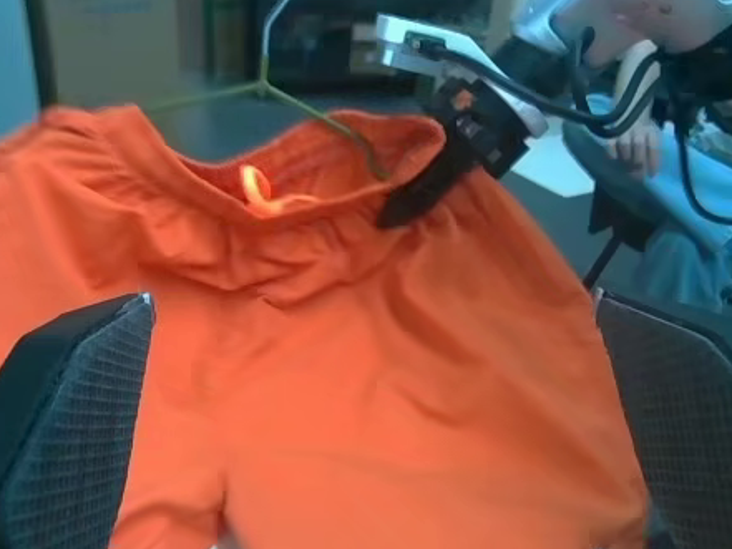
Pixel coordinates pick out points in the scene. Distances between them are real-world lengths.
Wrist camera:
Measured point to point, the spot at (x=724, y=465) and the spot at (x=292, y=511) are 24.0 cm apart.
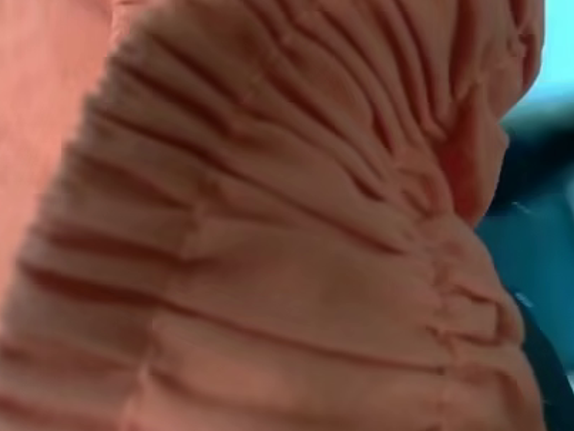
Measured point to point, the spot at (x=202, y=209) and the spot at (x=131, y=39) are 2.5 cm apart.
